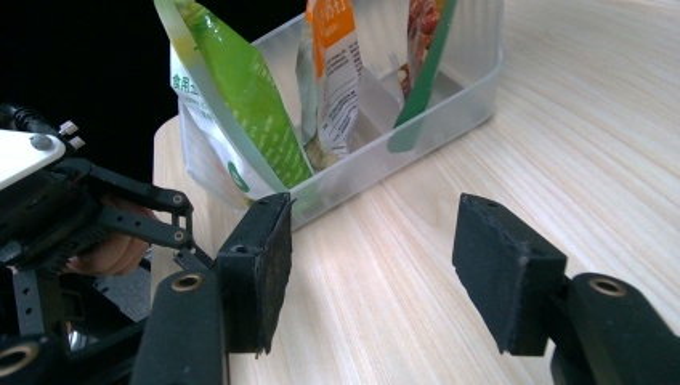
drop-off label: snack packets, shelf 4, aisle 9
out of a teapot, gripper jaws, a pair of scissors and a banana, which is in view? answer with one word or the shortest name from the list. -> gripper
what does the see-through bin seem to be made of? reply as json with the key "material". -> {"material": "plastic"}
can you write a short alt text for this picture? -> A black robot gripper is open over a light wooden table, near a clear bin holding colourful packets.
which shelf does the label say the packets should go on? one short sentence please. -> The packets should go on shelf 4.
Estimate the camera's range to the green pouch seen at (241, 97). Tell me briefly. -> The camera sees the green pouch seen at (241, 97) at a depth of 9 in.
